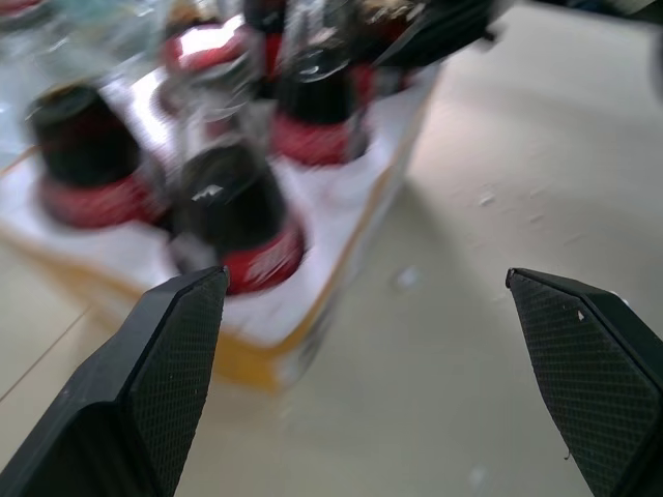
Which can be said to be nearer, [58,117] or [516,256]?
[58,117]

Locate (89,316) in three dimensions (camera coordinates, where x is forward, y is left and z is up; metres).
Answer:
(0.269, 0.160, -0.044)

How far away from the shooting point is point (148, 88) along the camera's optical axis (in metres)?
0.238

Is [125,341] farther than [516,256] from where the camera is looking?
No

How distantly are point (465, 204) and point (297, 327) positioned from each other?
0.229m

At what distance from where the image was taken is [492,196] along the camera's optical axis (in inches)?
13.78

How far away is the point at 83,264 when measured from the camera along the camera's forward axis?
6.66 inches

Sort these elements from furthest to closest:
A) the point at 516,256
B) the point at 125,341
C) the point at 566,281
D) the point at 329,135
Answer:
the point at 516,256, the point at 329,135, the point at 566,281, the point at 125,341

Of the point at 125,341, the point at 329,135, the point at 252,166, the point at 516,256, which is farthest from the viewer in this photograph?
the point at 516,256

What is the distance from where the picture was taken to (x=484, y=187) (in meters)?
0.356

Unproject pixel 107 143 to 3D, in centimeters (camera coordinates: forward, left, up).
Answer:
(16.9, 9.3, 4.5)

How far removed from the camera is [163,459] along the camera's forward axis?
0.065 metres

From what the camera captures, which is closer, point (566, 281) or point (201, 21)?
point (566, 281)

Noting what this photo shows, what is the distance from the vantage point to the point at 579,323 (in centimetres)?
7.5

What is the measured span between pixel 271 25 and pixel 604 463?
10.78 inches

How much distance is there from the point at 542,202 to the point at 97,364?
363 millimetres

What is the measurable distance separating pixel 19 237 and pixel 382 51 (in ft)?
0.691

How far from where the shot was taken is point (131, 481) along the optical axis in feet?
0.200

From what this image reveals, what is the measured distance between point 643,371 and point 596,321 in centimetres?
1.2

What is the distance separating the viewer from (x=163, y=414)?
6.5 centimetres

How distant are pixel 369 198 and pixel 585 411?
0.159 metres

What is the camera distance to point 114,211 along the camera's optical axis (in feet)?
0.586

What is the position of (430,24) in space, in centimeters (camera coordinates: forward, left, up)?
(23.3, -5.7, 13.0)
